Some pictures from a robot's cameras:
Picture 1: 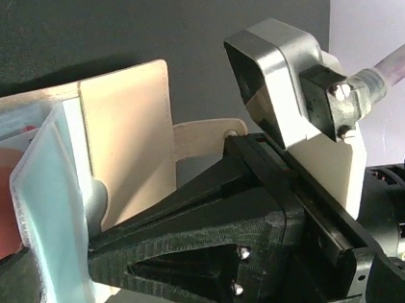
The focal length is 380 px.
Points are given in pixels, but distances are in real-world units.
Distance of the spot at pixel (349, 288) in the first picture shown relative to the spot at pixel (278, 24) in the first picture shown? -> Approximately 3.9 inches.
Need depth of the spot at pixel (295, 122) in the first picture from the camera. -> Looks like 5.5 inches.
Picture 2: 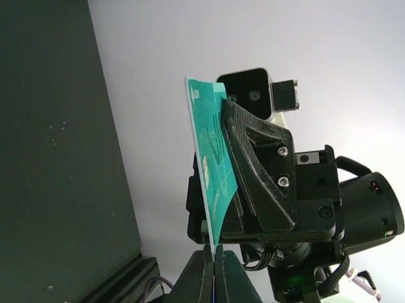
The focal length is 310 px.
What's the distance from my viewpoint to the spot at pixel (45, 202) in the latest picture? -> It's roughly 16.6 inches from the lens.
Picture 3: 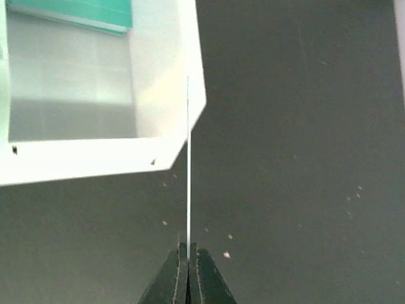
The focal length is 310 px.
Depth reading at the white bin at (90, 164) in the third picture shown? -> Roughly 7.7 inches from the viewpoint.
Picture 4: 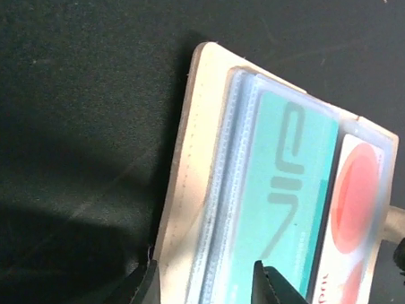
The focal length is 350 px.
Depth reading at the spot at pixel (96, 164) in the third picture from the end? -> Its depth is about 23.5 inches.
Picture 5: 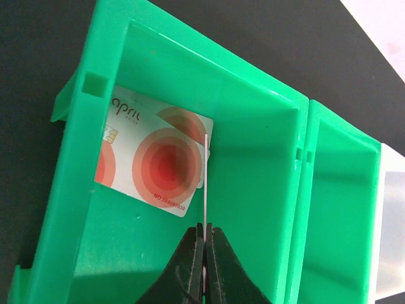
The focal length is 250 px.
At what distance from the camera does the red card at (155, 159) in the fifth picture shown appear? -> Depth: 6.4 inches.
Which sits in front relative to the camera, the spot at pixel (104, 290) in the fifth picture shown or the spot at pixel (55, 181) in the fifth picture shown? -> The spot at pixel (55, 181) in the fifth picture shown is nearer the lens.
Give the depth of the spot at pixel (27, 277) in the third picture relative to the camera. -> Approximately 7.6 inches.
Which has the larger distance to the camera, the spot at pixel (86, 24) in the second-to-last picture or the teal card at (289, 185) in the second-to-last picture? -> The teal card at (289, 185) in the second-to-last picture is the farther one.
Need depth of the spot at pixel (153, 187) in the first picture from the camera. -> About 7.8 inches.
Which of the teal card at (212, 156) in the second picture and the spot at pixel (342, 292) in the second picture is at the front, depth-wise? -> That's the teal card at (212, 156) in the second picture.
